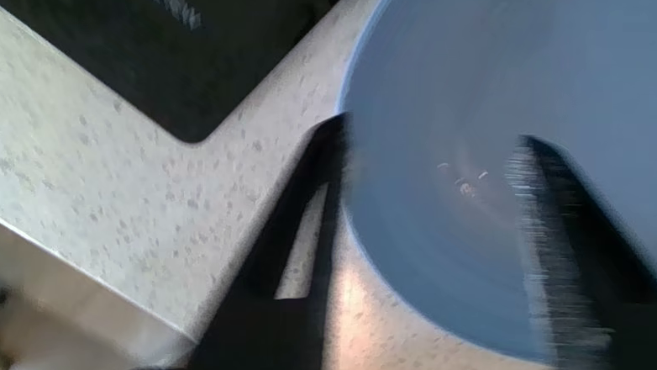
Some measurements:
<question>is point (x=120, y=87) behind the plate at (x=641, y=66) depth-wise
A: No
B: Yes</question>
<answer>B: Yes</answer>
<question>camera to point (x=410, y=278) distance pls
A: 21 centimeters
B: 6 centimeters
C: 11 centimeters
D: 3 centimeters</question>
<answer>A: 21 centimeters</answer>
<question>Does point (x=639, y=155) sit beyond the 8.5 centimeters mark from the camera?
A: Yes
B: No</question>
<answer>A: Yes</answer>
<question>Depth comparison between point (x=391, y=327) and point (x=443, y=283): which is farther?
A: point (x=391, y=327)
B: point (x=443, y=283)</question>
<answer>A: point (x=391, y=327)</answer>
